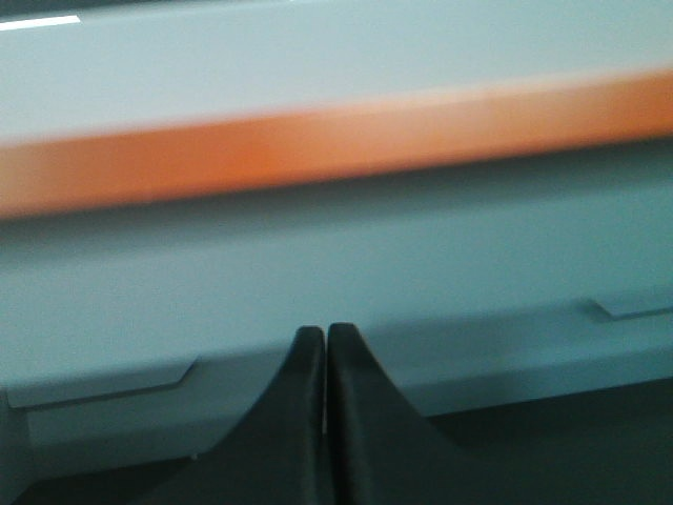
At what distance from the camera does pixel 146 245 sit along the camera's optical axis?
211 millimetres

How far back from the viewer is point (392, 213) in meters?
0.213

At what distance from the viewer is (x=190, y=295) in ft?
0.729

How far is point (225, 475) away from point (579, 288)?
0.231 metres

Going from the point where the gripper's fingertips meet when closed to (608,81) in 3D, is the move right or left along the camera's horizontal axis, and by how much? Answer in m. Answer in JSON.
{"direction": "right", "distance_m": 0.093}

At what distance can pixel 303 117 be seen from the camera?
0.558 ft

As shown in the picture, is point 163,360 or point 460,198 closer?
point 460,198

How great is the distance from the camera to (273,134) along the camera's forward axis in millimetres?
170

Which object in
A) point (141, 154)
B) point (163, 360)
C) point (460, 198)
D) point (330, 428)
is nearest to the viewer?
point (330, 428)

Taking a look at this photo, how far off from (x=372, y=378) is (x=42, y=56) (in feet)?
0.555

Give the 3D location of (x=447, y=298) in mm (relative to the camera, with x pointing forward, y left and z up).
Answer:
(254, -60, -33)

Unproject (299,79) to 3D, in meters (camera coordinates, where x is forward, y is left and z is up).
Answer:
(0.199, 0.010, 0.058)

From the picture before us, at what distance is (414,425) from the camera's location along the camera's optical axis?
0.077 meters

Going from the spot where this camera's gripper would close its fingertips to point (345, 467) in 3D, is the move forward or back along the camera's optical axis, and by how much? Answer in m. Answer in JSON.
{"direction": "back", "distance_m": 0.041}

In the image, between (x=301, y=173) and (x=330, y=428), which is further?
(x=301, y=173)

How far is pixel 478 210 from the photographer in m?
0.216

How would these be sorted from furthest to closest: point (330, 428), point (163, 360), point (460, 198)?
point (163, 360), point (460, 198), point (330, 428)

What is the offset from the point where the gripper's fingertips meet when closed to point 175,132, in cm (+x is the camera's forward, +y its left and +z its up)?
(4.7, 4.8, 6.2)

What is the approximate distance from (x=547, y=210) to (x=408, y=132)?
87mm

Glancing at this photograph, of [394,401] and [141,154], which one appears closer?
[394,401]

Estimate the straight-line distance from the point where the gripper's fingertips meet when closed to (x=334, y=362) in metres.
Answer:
0.023

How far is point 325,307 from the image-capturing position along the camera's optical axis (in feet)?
0.814

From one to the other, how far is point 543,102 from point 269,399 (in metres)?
0.136

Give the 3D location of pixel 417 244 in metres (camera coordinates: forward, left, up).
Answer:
(0.224, -0.040, -0.006)

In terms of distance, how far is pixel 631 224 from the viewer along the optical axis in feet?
0.749

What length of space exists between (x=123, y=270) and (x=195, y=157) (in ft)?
0.248

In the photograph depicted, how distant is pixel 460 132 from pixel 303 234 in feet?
0.249
